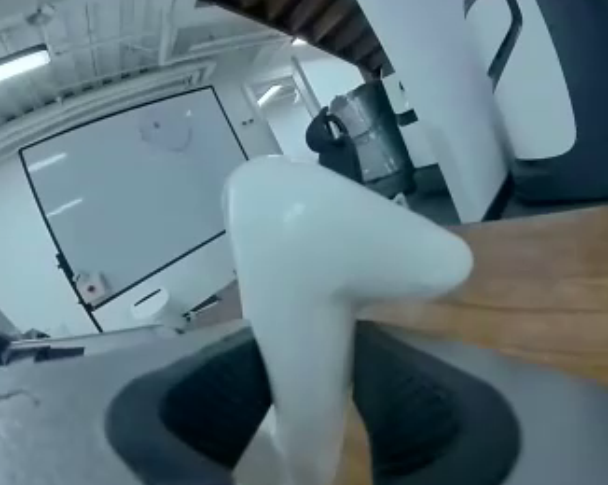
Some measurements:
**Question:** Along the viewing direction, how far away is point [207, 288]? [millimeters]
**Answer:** 3162

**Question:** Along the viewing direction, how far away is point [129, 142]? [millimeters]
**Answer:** 1384

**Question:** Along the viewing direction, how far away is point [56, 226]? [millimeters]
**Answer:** 1196

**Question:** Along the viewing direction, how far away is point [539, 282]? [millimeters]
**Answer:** 293

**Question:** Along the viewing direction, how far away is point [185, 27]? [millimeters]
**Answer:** 2026

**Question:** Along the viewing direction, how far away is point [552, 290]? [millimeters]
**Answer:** 270

